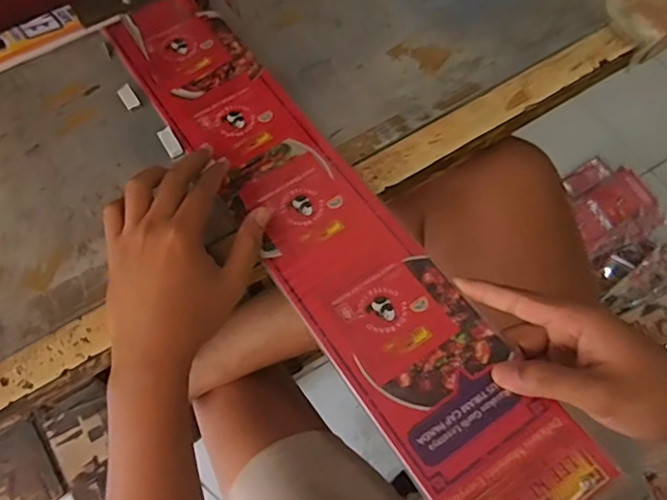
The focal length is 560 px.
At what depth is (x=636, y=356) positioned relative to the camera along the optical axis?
362 millimetres

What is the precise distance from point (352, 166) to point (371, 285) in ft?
0.37

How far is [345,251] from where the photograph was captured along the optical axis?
43.4 centimetres

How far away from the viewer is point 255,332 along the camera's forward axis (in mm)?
655

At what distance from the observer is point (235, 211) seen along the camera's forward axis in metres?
0.45

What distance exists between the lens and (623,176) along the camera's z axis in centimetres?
142.0

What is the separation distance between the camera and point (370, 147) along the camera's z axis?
1.570 feet

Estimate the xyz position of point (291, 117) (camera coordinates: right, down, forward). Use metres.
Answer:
(-0.039, -0.118, 0.489)

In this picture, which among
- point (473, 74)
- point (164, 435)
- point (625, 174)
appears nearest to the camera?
point (164, 435)

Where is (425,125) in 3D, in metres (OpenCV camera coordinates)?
(0.079, -0.110, 0.493)

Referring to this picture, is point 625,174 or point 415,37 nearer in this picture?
point 415,37

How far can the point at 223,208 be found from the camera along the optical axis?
44.6 cm

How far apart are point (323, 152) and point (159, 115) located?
0.15m

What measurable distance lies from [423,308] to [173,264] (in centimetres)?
18.2

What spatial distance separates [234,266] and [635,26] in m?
0.45

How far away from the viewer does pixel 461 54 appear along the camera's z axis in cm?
52.3

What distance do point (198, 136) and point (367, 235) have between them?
6.80 inches

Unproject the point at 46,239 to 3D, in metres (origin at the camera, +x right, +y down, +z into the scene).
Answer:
(-0.235, -0.009, 0.440)

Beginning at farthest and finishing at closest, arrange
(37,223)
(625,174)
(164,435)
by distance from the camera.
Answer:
(625,174), (37,223), (164,435)

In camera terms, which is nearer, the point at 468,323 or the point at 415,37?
the point at 468,323

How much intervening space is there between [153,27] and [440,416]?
0.45 metres

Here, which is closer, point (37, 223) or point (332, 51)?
point (37, 223)

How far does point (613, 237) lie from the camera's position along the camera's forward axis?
1.42m
